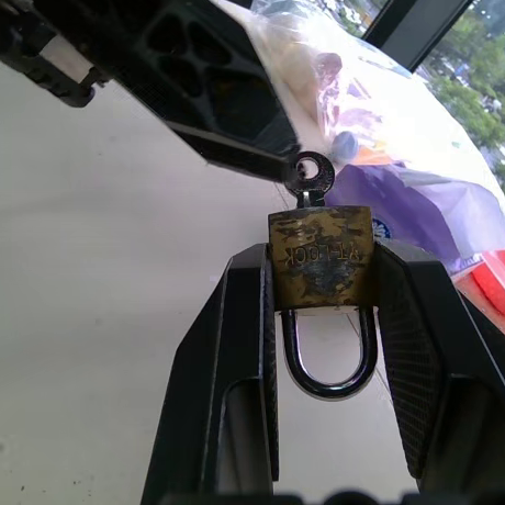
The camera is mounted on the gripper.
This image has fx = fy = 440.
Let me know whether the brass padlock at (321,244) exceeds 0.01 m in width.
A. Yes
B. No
A
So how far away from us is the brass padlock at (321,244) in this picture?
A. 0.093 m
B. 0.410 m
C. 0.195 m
A
